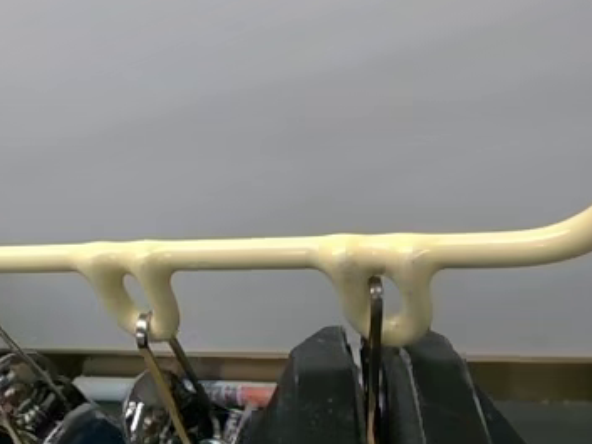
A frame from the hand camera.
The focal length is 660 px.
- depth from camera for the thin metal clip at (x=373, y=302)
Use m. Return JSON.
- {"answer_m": 0.092}
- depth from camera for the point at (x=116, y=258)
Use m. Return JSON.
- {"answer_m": 0.105}
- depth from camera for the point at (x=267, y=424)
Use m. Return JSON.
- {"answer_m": 0.076}
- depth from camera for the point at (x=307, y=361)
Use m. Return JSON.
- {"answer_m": 0.084}
